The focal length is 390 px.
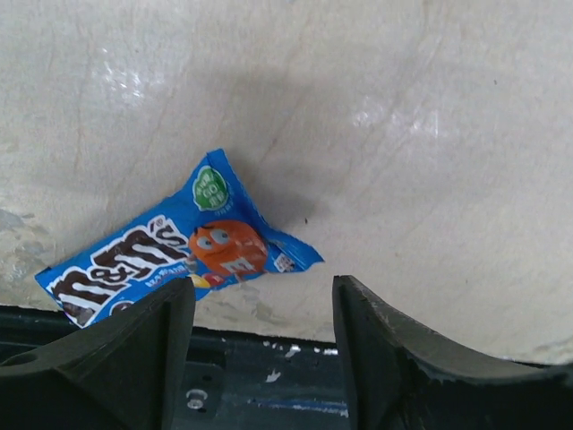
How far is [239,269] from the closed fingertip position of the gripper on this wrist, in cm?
1.5

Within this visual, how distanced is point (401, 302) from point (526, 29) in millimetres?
137

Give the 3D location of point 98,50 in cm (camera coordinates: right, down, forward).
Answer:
(-6.2, -5.4, 12.6)

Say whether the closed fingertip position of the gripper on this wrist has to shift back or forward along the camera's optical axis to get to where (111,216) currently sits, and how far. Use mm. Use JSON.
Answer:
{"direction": "forward", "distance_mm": 21}

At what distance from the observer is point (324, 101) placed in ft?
0.454

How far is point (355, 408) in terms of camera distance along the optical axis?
110 mm

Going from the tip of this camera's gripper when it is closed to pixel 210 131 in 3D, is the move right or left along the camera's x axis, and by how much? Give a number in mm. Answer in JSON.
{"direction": "left", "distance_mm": 20}

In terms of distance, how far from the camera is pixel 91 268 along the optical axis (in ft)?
0.556

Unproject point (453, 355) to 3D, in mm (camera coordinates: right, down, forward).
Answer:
(31, 26, 72)

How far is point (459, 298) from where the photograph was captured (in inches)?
8.10

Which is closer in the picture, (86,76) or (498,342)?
(86,76)

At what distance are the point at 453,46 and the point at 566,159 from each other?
72 millimetres

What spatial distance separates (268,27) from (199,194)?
6.1 centimetres

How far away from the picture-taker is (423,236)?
0.585 ft

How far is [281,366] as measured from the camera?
0.778ft

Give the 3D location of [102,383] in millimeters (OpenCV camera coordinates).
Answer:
(-35, 32, 72)

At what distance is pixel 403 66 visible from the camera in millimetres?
131

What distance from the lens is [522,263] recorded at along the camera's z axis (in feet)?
0.625

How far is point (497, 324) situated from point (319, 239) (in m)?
0.126

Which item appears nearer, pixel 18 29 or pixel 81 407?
pixel 81 407

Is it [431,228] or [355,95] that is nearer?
[355,95]

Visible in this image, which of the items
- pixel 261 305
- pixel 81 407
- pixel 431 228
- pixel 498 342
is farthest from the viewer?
pixel 498 342

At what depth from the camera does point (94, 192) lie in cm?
16.1

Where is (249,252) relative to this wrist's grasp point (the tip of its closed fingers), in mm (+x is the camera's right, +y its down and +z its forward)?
(-6, -12, 3)

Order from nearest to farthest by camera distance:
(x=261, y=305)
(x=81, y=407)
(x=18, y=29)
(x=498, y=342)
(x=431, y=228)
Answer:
(x=81, y=407), (x=18, y=29), (x=431, y=228), (x=261, y=305), (x=498, y=342)

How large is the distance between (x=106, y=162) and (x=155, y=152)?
0.021 metres

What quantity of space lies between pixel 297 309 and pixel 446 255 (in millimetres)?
82
